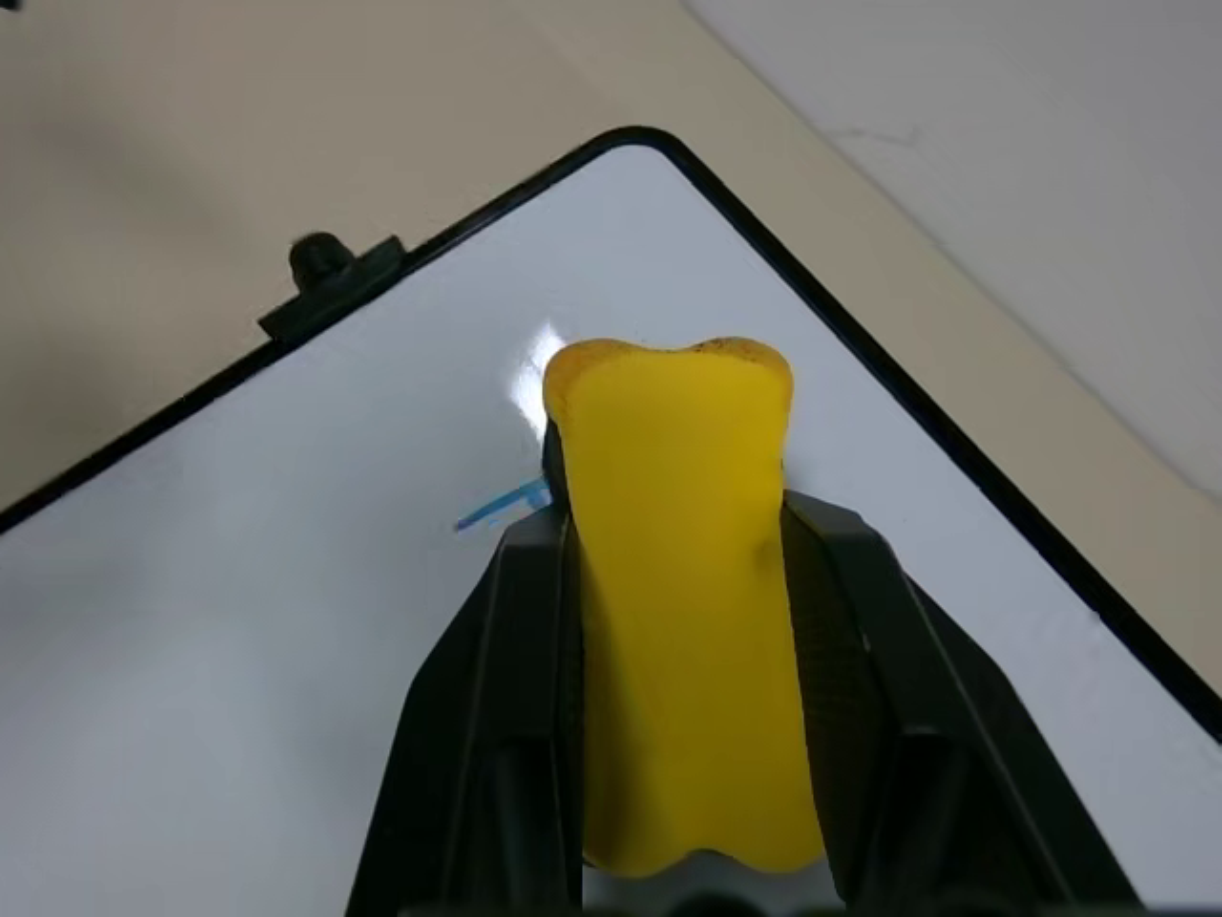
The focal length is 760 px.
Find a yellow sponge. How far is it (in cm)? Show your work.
Position in the image: (673, 574)
Opposite edges: (665, 351), (698, 850)
Apparent span = sqrt((698 - 665)**2 + (850 - 351)**2) = 500 px
Actual span ~ 6.1 cm
Distance from the camera = focal length * actual span / apparent span = 760 * 6.1 / 500 = 9.3 cm
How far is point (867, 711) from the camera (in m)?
0.067
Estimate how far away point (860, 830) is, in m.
0.070
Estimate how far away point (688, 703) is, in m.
0.091
